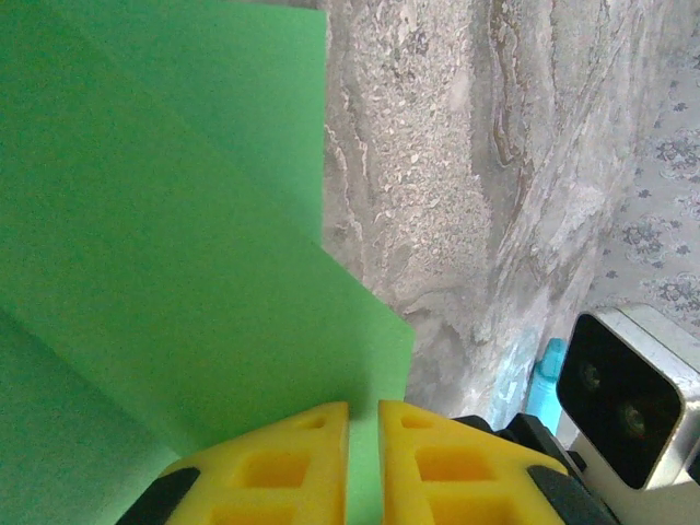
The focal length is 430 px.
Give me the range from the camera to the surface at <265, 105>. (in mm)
74mm
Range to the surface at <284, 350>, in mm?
74mm
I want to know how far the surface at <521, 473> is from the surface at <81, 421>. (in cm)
6.6cm
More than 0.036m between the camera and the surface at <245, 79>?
yes
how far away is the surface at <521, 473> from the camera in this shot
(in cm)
6.0cm
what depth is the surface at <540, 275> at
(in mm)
303mm
